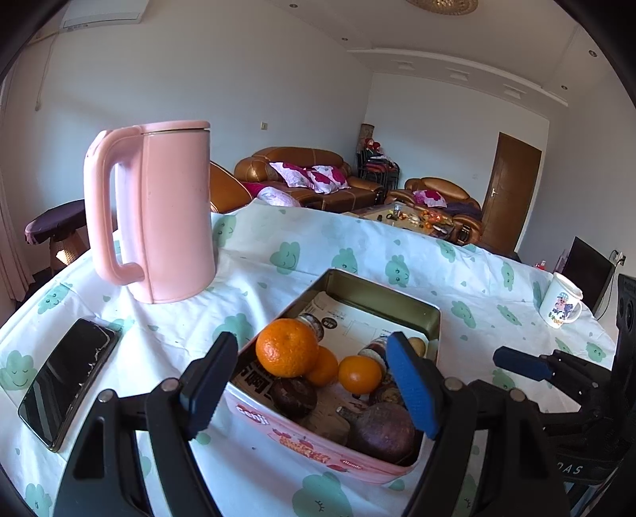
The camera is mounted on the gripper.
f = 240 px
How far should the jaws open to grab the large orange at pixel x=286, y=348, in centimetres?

It's about 4.5 cm across.

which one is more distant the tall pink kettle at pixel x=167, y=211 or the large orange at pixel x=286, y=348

The tall pink kettle.

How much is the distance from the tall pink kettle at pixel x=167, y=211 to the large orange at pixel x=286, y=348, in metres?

Close to 0.192 m.

